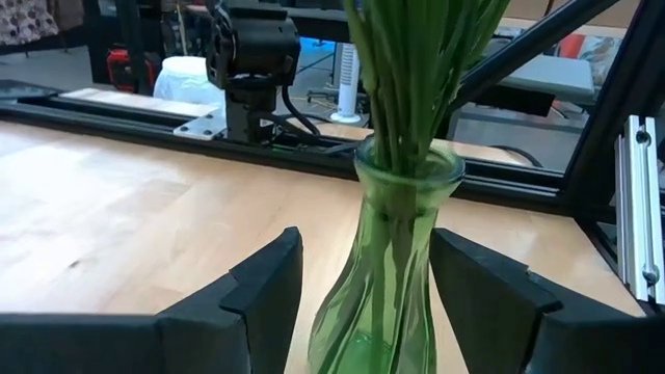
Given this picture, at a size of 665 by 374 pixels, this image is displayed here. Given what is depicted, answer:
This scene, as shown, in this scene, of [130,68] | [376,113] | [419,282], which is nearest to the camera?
[376,113]

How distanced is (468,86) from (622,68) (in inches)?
4.75

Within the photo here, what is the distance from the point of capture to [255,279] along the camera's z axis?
0.07 m

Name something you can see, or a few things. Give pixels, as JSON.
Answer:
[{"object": "green glass vase", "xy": [387, 281]}]

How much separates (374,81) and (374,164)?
23 mm

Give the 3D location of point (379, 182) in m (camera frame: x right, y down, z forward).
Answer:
(0.012, -0.002, 0.092)

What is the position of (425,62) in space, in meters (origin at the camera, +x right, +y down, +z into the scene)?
(0.021, -0.029, 0.076)

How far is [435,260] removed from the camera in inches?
4.02

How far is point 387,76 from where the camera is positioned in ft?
0.26

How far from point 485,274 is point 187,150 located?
38.7 cm

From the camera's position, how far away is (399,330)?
4.51 inches

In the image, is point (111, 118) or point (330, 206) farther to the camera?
point (111, 118)

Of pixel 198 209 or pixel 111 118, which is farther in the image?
pixel 111 118

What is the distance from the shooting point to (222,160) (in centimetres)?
38.8

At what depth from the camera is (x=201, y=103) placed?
2.02m

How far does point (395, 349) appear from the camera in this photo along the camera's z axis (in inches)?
4.56

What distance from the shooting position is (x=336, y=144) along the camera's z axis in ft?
1.33

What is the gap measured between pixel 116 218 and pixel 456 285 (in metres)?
0.28
